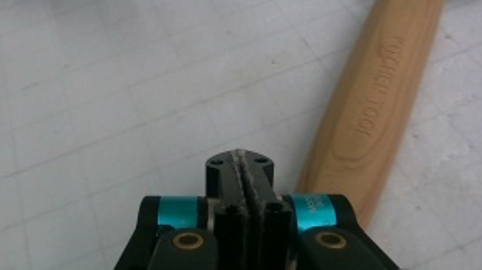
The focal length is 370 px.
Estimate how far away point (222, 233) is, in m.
0.072
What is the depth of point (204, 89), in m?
0.138
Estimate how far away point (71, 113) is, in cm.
14.2
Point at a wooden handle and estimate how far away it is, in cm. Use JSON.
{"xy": [361, 128], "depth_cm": 10.2}
